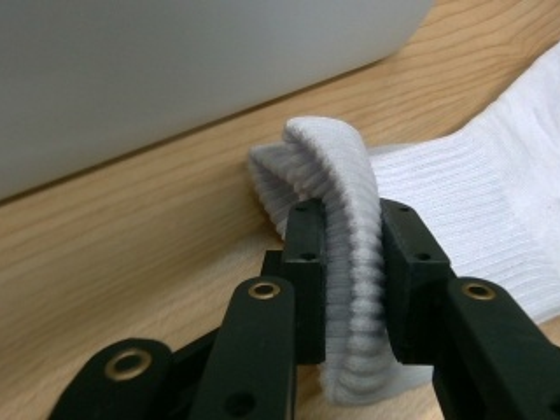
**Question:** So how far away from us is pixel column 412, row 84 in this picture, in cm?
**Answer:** 22.7cm

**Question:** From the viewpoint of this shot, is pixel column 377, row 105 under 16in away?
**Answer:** Yes

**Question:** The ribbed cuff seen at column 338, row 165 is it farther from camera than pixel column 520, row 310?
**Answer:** Yes

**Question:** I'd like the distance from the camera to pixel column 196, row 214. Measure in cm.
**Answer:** 16.4cm

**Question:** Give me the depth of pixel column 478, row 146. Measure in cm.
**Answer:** 20.2cm

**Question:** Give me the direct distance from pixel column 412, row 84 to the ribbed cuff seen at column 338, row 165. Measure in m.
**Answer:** 0.154m

